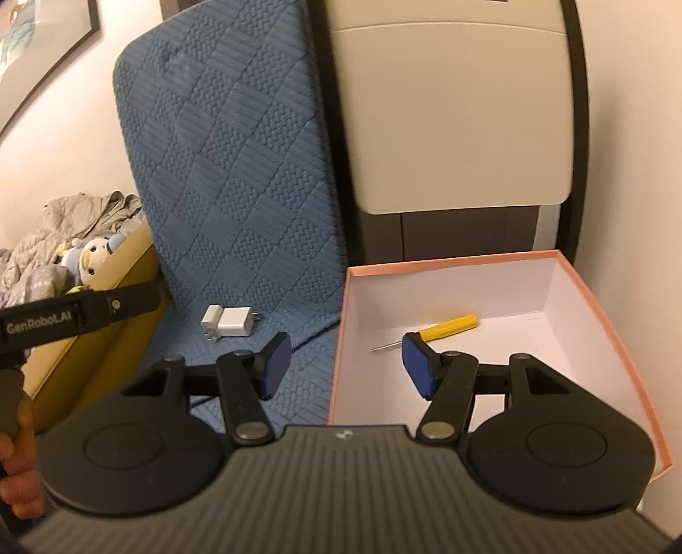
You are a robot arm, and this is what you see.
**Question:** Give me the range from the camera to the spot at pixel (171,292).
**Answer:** 51.9 centimeters

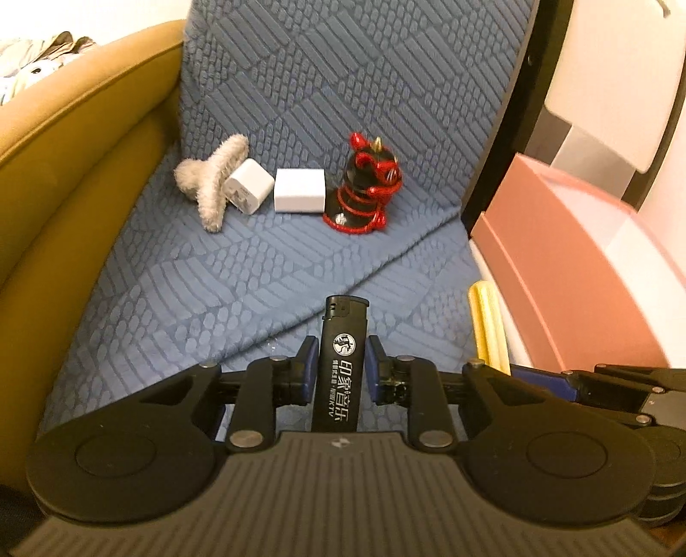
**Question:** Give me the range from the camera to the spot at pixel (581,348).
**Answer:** 21.9 centimeters

